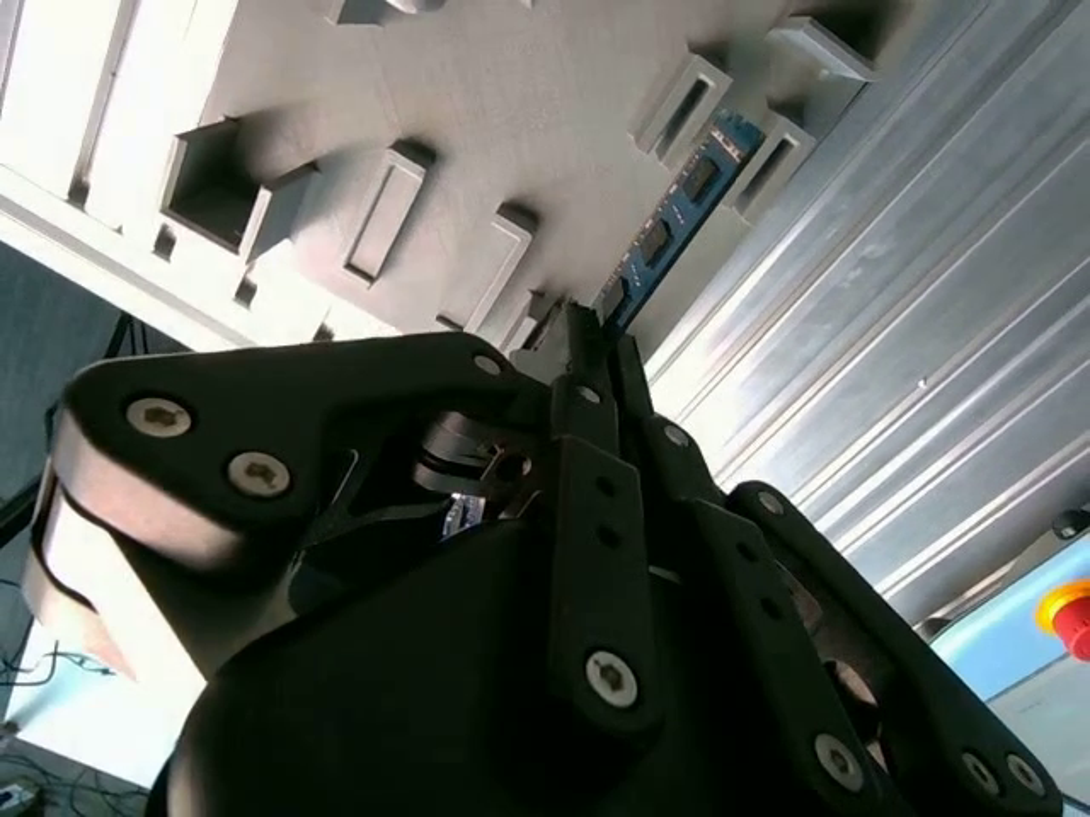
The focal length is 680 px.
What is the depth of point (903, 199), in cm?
25.9
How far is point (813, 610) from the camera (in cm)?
10.7
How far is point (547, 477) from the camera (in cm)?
9.8
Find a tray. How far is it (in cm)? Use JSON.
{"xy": [511, 104], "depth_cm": 25.1}
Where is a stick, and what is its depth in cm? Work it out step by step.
Location: (671, 220)
Edge pixels: (615, 323), (745, 119)
Apparent size = √((745 − 615)² + (323 − 119)²) = 242 px
Actual size ≈ 5.2 cm
Distance = focal length × actual size / apparent size = 680 × 5.2 / 242 = 14.6 cm
